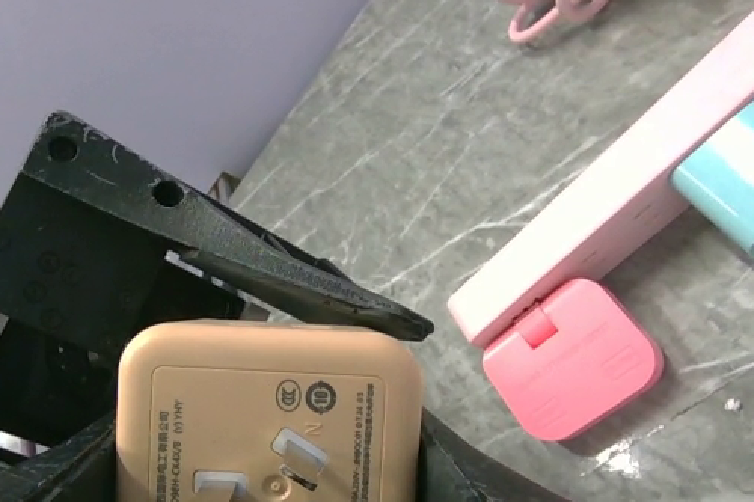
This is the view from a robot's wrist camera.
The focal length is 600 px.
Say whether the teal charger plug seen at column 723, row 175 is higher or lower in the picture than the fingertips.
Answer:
higher
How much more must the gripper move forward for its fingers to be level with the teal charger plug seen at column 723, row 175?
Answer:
~10.5 cm
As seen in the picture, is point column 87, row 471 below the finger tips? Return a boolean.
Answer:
true
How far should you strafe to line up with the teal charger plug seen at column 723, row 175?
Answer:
right: 16.4 cm
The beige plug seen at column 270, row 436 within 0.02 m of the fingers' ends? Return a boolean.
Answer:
false
